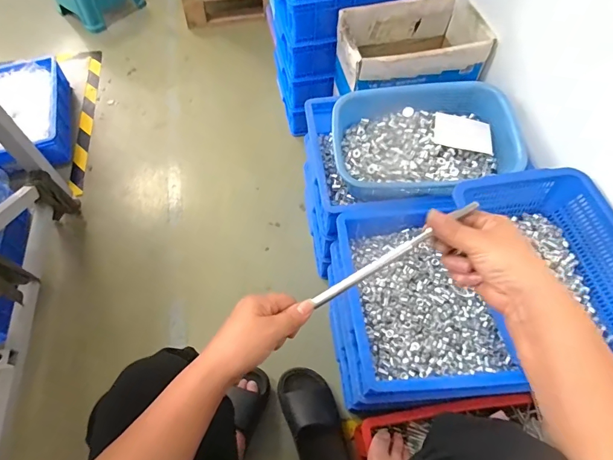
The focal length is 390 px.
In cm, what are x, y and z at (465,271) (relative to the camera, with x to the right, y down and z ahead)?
(16.0, 4.2, 40.8)

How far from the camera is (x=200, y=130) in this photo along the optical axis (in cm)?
124.3

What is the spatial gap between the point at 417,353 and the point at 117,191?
883 mm

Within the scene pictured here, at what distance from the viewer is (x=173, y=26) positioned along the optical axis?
151.9cm

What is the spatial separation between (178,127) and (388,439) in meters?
1.065

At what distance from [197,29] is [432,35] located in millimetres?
943

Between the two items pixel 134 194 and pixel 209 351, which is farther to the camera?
pixel 134 194

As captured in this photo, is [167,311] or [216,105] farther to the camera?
[216,105]

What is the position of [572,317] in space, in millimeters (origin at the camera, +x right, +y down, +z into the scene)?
(219, 72, 340)

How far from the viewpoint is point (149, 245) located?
1009mm

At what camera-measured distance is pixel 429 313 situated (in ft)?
2.197

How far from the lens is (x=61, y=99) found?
3.850 feet

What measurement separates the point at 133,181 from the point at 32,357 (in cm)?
53.8

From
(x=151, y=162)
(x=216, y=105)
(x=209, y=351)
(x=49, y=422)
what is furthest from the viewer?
(x=216, y=105)

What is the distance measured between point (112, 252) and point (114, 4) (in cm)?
113.6

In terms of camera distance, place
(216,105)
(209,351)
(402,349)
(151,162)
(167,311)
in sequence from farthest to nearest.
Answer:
(216,105) > (151,162) > (167,311) > (402,349) > (209,351)

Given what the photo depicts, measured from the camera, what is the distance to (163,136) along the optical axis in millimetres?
1222

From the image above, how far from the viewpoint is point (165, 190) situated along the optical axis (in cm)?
110.6

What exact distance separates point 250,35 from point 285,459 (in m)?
1.428

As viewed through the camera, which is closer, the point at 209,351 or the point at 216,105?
the point at 209,351

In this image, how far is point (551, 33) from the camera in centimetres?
72.7

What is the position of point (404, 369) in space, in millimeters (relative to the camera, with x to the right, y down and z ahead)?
(148, 213, 607)

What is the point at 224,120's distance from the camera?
1255mm
